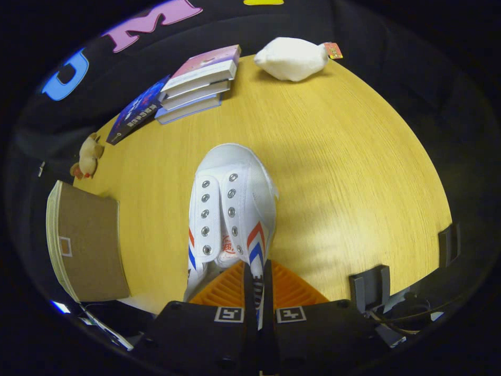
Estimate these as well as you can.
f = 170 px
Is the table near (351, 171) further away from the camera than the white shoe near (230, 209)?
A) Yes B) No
A
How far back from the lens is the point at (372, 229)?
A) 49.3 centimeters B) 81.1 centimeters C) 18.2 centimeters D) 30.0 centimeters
C
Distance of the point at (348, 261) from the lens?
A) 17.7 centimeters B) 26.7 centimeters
A
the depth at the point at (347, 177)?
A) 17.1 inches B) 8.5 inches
B
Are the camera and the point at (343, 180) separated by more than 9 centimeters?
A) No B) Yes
B
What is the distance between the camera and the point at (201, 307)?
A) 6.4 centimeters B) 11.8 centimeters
A
